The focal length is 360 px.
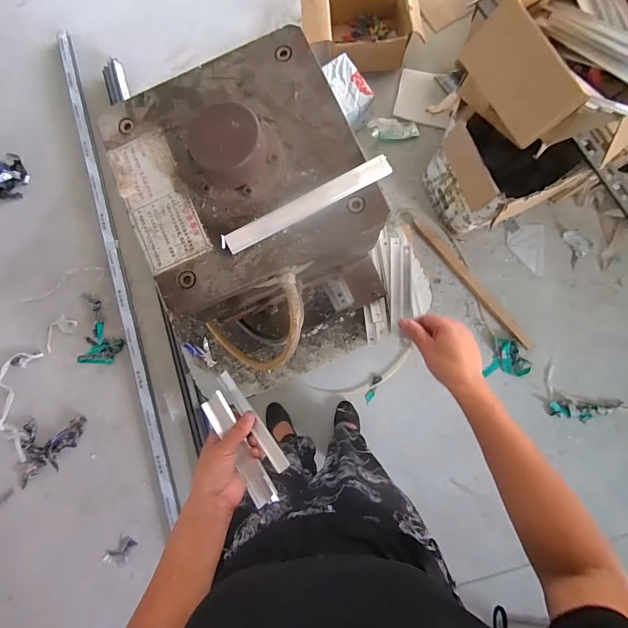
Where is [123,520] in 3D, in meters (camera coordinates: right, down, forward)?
(-0.775, 0.840, 1.379)

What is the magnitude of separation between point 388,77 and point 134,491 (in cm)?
204.6

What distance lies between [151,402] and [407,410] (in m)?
1.04

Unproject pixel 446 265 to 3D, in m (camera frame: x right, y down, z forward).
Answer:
(0.540, -0.197, 1.506)

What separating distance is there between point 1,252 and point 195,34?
1.33 meters

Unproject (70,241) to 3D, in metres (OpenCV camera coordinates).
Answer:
(-1.216, -0.359, 1.721)

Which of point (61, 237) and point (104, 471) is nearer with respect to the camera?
point (104, 471)

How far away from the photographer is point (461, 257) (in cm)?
150.2

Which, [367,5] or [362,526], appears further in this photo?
[367,5]

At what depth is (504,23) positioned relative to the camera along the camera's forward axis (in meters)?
0.92

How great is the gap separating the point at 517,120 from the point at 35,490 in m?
2.15

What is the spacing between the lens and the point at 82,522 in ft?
4.53

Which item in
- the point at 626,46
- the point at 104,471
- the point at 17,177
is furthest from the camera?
the point at 17,177

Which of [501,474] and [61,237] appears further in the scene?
[61,237]

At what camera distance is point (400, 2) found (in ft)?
4.94

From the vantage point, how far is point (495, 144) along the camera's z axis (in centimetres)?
131.1

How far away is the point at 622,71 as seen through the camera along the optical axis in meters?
0.89

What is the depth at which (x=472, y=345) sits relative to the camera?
18.57 inches

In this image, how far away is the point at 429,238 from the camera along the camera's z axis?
1.50 meters

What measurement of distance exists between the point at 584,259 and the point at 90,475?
219.4 cm

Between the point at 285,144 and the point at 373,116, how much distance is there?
143.7cm

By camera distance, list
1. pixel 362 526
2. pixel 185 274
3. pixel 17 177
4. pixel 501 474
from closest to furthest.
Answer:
1. pixel 185 274
2. pixel 501 474
3. pixel 362 526
4. pixel 17 177

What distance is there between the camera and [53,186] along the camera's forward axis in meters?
1.61
